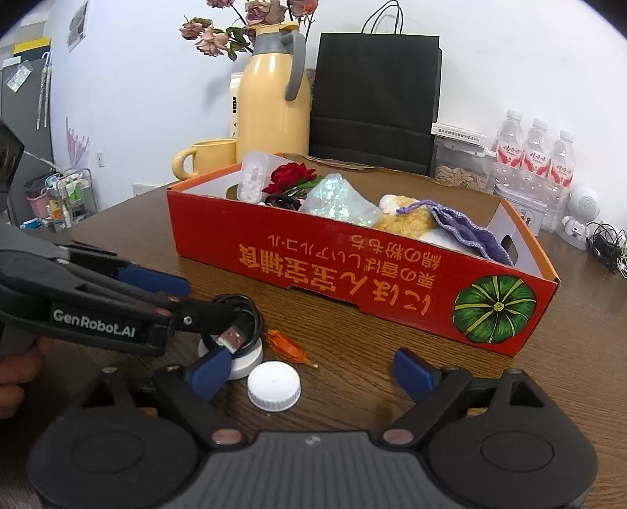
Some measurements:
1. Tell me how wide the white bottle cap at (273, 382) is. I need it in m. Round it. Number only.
0.03
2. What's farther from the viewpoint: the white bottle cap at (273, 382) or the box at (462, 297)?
box
